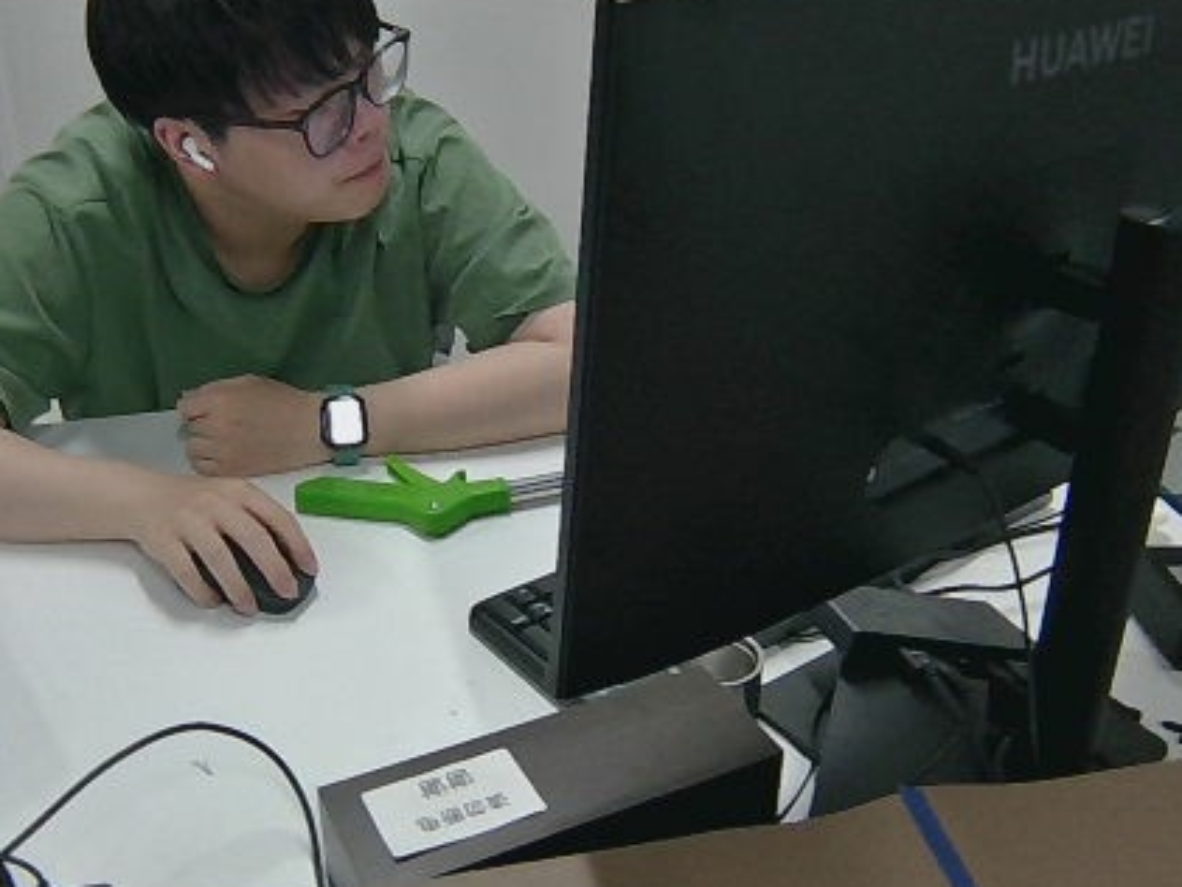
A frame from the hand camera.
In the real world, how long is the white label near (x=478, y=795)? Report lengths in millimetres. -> 78 mm.
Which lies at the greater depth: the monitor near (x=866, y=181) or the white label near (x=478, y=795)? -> The white label.
